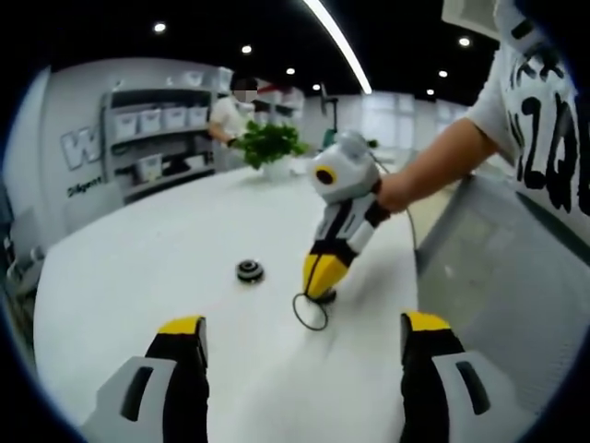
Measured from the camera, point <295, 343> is 18.6 centimeters away.
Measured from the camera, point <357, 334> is 19.3 centimeters away.
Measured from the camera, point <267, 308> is 23.4 centimeters away.
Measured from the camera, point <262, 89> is 314.4 centimeters away.
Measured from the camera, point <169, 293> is 24.1 centimeters away.
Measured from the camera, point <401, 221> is 47.6 centimeters away.
